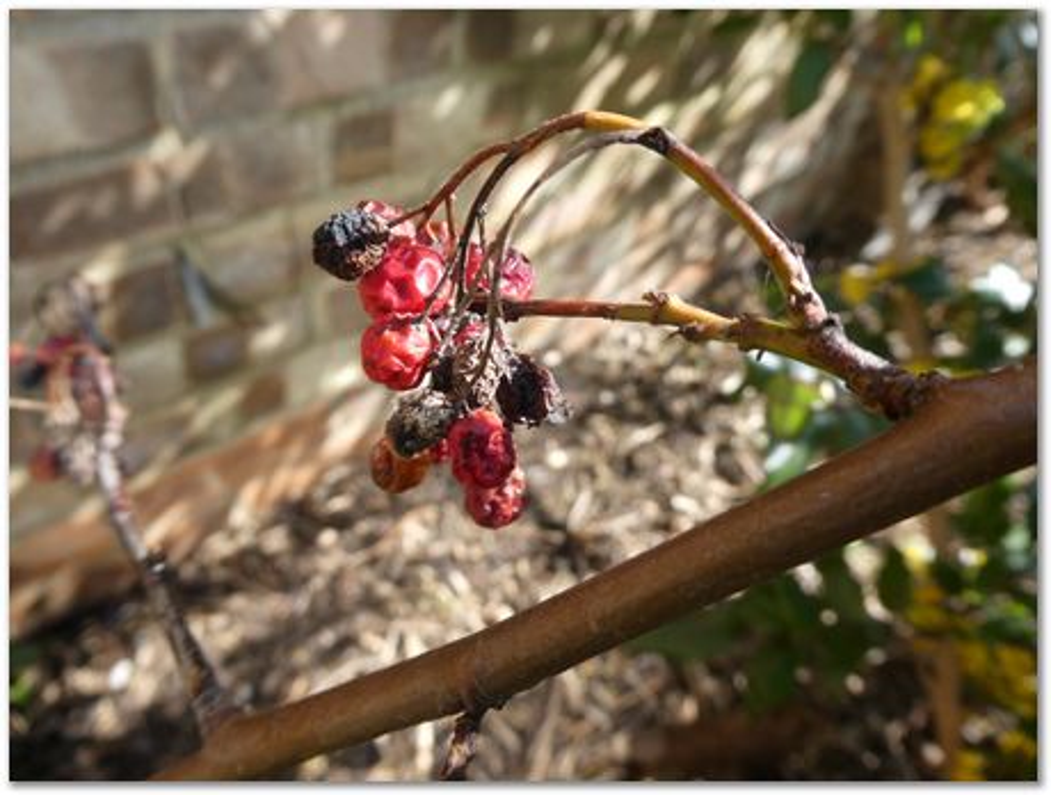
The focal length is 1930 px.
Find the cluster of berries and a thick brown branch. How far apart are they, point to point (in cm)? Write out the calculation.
Cluster of berries: at (430, 373), depth: about 30.8 cm
Thick brown branch: at (661, 581), depth: about 28.5 cm
Gap in the image plane: about 4.7 cm
Depth gap = 30.8 - 28.5 = 2.3 cm
Total distance = sqrt(gap in the image plane^2 + depth gap^2) = sqrt(4.7^2 + 2.3^2) = 5.2 cm
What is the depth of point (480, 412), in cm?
30.8
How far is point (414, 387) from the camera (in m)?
0.309
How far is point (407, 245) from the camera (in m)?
0.314
